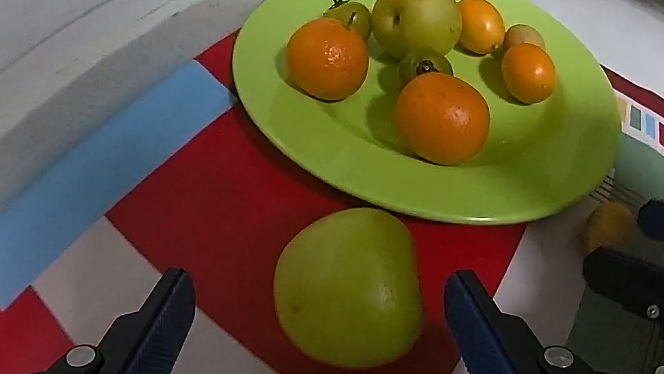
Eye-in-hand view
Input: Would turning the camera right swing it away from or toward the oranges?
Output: toward
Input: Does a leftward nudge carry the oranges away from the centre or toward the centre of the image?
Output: toward the centre
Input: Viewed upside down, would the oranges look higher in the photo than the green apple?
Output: no
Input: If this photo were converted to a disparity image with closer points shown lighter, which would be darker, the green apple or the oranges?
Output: the oranges
